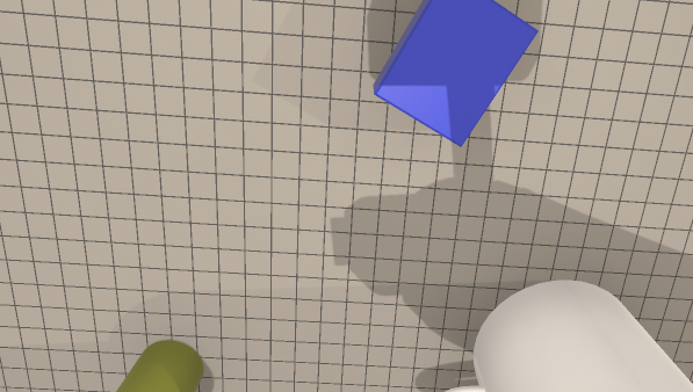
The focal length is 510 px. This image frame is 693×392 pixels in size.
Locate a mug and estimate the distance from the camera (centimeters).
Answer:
[589, 391], 16.8 centimeters

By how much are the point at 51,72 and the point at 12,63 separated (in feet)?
0.049

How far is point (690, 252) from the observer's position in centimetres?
22.6

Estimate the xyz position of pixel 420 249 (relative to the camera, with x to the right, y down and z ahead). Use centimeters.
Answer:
(3.4, 2.5, 23.2)

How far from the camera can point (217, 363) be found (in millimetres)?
257

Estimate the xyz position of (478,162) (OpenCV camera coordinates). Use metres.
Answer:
(0.057, -0.014, 0.217)

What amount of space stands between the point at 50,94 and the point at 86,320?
106 millimetres

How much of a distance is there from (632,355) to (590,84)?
0.352ft

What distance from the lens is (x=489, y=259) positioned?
0.232m

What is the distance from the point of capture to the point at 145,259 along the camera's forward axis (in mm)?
240

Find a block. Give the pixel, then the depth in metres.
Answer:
(453, 58), 0.175 metres

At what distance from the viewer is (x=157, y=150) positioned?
0.222 m

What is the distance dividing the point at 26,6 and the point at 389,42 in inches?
5.49

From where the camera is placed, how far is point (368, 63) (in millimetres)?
206

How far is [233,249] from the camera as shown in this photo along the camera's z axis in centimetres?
23.6

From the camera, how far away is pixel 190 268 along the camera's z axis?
24.0cm
